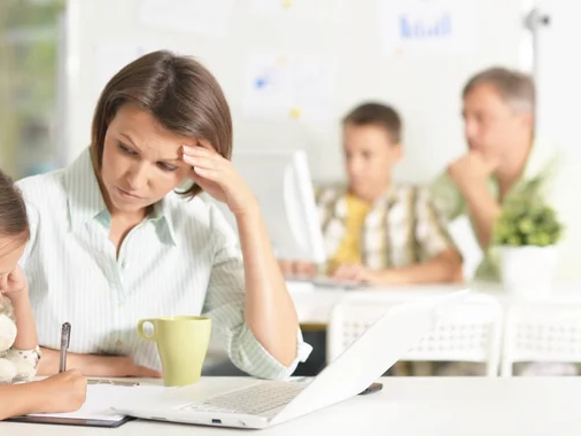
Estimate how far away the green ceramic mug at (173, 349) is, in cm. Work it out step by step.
Edges: (136, 329), (211, 329)
Physical size ≈ 10.6 cm
Apparent size = 211 − 136 = 75 px
Focal length ≈ 980 px
Distance from the camera = focal length × physical size ÷ apparent size = 980 × 10.6 ÷ 75 = 138.5 cm
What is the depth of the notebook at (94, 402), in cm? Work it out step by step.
Edges: (7, 420), (162, 385)
Physical size ≈ 19.7 cm
Apparent size = √((162 − 7)² + (420 − 385)²) = 159 px
Distance from the camera = focal length × physical size ÷ apparent size = 980 × 19.7 ÷ 159 = 121.4 cm
